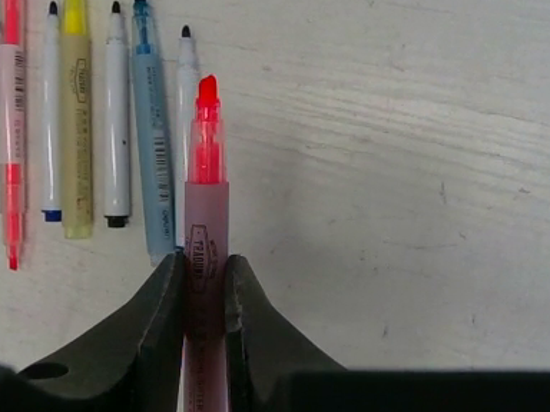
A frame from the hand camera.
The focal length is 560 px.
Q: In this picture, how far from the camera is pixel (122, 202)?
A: 21.5 cm
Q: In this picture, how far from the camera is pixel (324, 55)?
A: 20.5 cm
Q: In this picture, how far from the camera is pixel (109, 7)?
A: 21.8 cm
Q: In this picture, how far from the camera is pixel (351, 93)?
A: 20.4 cm
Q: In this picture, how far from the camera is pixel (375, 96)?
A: 20.3 cm
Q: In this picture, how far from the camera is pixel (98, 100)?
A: 22.0 cm
